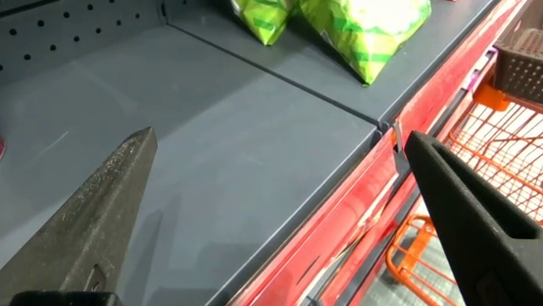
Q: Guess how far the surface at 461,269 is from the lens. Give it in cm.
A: 9
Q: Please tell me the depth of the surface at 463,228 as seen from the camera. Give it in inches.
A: 4
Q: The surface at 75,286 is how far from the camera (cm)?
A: 7
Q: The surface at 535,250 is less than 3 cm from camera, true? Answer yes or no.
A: no
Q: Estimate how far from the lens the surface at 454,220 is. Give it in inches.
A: 4
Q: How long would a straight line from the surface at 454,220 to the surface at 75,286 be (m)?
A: 0.10
